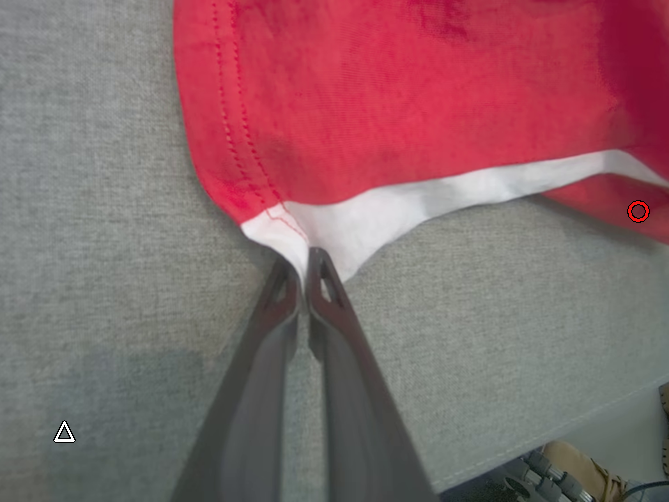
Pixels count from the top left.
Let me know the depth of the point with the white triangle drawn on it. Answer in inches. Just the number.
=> 3
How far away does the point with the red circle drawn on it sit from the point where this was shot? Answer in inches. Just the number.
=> 7
